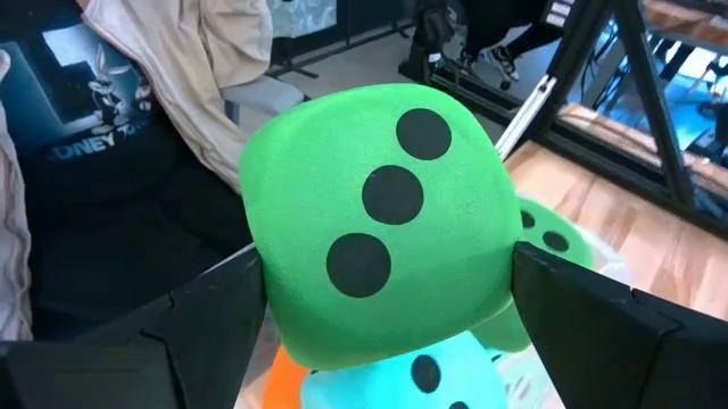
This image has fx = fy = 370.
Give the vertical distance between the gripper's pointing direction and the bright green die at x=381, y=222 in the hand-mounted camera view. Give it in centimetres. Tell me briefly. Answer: The bright green die at x=381, y=222 is 1.5 centimeters up.
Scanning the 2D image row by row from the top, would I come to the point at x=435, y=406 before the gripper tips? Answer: Nope.
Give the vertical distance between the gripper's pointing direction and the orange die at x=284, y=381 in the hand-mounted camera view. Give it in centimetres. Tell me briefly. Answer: The orange die at x=284, y=381 is 14.6 centimeters down.
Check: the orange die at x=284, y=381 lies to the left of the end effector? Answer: Yep.
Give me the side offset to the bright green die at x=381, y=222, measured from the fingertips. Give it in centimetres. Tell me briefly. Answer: Close to 0.5 centimeters to the left.
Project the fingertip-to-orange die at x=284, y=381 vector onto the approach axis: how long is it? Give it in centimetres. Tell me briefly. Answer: I'd say 9.6 centimeters.
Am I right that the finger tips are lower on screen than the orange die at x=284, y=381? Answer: Nope.
